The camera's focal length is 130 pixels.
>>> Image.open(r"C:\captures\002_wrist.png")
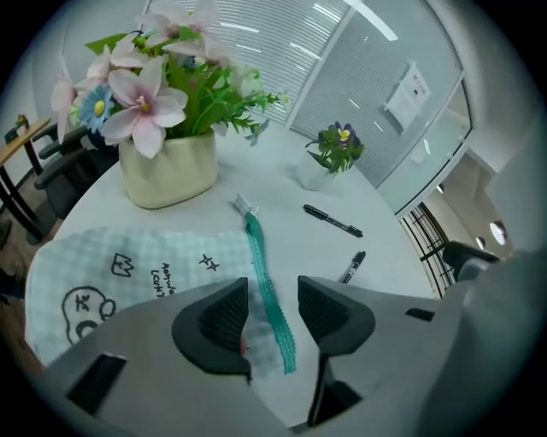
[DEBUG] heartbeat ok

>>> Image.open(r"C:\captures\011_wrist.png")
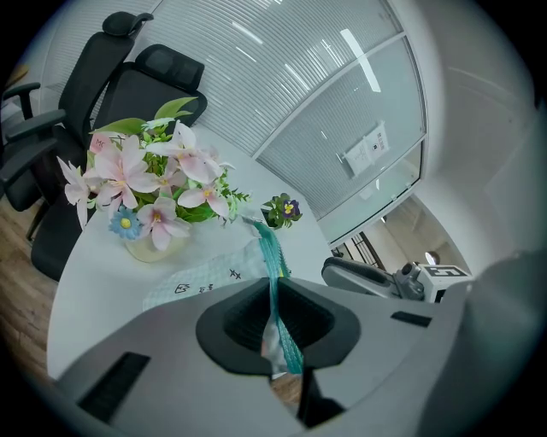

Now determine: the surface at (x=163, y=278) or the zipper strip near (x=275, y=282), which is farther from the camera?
the surface at (x=163, y=278)
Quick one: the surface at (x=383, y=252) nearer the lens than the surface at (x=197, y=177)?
no
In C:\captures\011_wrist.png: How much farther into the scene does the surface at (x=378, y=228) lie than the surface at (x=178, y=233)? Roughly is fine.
roughly 388 centimeters
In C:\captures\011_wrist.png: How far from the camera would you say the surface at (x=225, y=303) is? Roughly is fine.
roughly 7 centimeters
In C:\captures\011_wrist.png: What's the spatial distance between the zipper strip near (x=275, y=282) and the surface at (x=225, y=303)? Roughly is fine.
roughly 5 centimeters
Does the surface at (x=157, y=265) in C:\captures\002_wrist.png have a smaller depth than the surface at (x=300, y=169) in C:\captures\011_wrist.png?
yes
